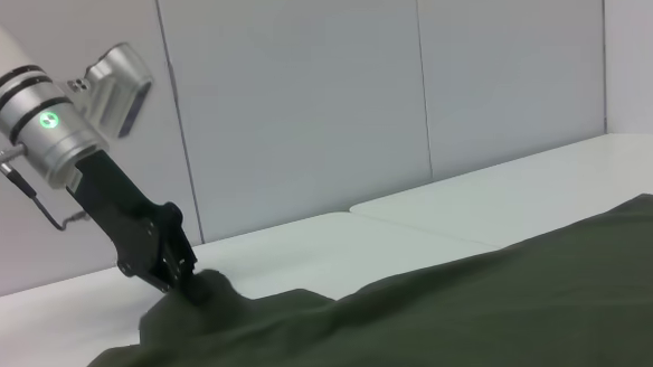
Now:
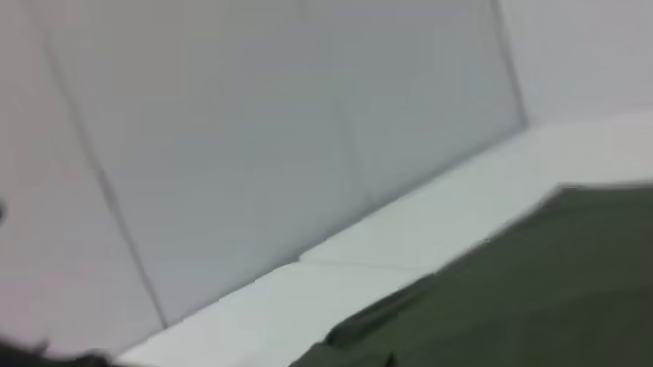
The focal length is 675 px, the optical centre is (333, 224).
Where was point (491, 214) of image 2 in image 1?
[564, 207]
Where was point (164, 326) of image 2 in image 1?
[203, 242]
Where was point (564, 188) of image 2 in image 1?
[647, 198]
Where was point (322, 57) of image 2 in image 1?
[421, 10]
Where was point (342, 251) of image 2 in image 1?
[396, 211]
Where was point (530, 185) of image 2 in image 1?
[610, 188]
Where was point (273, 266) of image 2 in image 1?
[321, 212]
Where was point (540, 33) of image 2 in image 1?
[650, 39]
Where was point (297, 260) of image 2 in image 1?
[348, 210]
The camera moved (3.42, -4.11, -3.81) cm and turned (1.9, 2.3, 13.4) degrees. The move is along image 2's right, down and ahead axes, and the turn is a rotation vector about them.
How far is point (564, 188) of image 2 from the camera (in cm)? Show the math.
Match in image 1: (647, 198)
Lens distortion: small
Without the rotation = (647, 198) rotated by (-1.9, -2.3, -13.4) degrees = (603, 153)
Shift in x = 603 - 564 = 39 px
Pixels from centre = 603 - 333 = 270 px
Depth = (focal length · move right - pixels from centre · move ahead) / shift = (675 · 3.42 - 270 · (-3.81)) / 39 = (2308.5 - (-1028.7)) / 39 = 3337.2 / 39 = 85.6 cm
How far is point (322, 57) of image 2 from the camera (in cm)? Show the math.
Match in image 1: (421, 10)
Lens distortion: small
Without the rotation = (421, 10) rotated by (-1.9, -2.3, -13.4) degrees = (344, 24)
Shift in y = 24 - 57 = -33 px
Pixels from centre = 24 - 224 = -200 px
Depth = (focal length · move down - pixels from centre · move ahead) / shift = (675 · (-4.11) - (-200) · (-3.81)) / (-33) = (-2774.25 - 762) / (-33) = -3536.25 / (-33) = 107.2 cm
